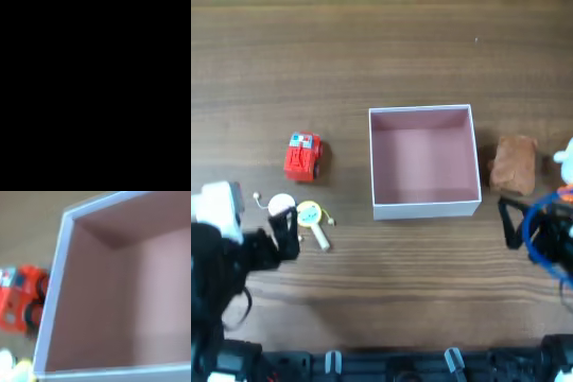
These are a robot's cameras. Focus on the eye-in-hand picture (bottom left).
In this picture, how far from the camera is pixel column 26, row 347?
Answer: From the lens, pixel column 26, row 347 is about 0.514 metres away.
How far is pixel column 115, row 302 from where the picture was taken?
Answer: In this image, the depth of pixel column 115, row 302 is roughly 0.432 metres.
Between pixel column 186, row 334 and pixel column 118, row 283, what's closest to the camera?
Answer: Of pixel column 186, row 334 and pixel column 118, row 283, the camera is closer to pixel column 186, row 334.
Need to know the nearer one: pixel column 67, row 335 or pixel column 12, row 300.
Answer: Weighing pixel column 67, row 335 against pixel column 12, row 300 for camera distance, the nearer is pixel column 67, row 335.
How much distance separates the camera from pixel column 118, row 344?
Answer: In this image, the depth of pixel column 118, row 344 is roughly 0.402 metres.
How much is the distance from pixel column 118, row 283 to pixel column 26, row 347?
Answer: Pixel column 118, row 283 and pixel column 26, row 347 sit about 0.170 metres from each other.
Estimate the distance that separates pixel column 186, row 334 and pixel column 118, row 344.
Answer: A string stretched from pixel column 186, row 334 to pixel column 118, row 344 would measure 0.088 metres.
